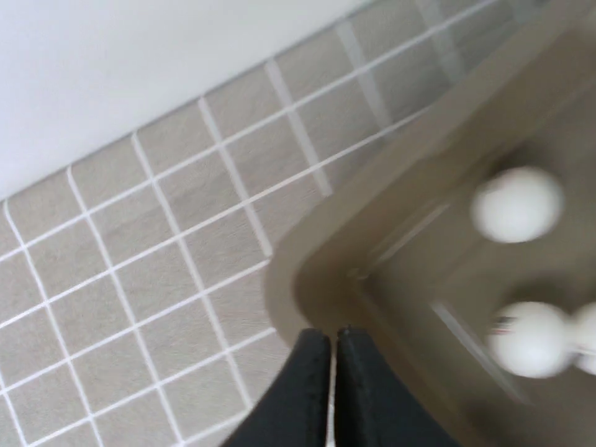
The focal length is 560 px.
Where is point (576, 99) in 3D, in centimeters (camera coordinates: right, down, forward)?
(16.4, -7.4, 32.8)

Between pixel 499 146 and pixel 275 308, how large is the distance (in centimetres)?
16.9

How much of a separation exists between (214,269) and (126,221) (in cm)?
6.7

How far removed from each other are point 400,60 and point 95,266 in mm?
237

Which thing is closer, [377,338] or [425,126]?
[425,126]

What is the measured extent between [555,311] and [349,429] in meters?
0.260

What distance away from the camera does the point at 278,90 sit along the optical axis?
361 millimetres

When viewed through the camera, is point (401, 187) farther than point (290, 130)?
No

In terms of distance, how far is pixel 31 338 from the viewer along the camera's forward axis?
1.234ft

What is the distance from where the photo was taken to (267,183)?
1.181 ft

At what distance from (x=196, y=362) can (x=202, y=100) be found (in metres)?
0.169

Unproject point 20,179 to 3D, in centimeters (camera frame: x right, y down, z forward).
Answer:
(-16.4, -2.6, 34.0)

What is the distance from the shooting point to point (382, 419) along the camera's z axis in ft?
0.262

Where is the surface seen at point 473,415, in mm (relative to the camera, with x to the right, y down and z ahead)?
(103, 113, 327)

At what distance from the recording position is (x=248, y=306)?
1.170 ft

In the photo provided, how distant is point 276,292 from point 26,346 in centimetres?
21.1

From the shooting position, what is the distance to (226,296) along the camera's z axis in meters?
0.359

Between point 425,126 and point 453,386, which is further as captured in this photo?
point 453,386

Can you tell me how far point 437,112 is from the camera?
0.799 ft

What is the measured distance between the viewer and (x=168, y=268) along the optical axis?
36.6cm

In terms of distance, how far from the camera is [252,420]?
81 millimetres
